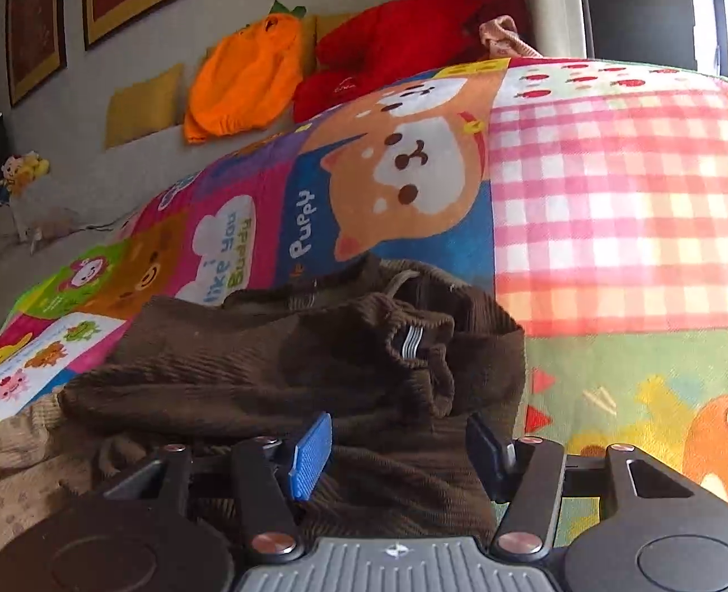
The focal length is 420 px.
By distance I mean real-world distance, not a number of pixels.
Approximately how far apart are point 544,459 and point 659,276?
0.571 ft

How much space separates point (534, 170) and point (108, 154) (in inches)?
59.88

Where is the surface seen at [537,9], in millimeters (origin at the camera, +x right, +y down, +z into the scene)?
(264, -470, 515)

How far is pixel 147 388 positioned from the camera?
215 millimetres

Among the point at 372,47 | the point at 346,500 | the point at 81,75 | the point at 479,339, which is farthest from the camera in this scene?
the point at 81,75

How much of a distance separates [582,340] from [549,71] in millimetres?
324

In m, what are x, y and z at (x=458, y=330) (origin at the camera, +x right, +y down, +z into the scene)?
(0.052, 0.019, 0.228)

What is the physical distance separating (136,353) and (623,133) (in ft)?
1.229

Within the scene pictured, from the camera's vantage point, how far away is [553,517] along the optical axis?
0.187 ft

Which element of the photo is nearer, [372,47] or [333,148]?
[333,148]

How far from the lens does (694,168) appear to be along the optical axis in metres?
0.196

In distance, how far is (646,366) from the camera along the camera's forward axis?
0.177 meters

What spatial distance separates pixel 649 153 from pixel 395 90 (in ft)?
1.084

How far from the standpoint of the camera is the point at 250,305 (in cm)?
35.3

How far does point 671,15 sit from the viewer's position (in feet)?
1.688

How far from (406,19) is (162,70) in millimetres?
1012

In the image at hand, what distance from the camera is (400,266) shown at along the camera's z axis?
270mm

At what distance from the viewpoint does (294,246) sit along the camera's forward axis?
1.188 feet

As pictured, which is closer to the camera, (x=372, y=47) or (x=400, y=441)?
(x=400, y=441)

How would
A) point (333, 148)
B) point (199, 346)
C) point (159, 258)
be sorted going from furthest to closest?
point (159, 258)
point (333, 148)
point (199, 346)

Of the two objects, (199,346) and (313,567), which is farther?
(199,346)

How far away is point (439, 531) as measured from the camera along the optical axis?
146 mm

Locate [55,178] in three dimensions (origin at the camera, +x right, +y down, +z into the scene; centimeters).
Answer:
(-136.6, -53.5, 141.8)
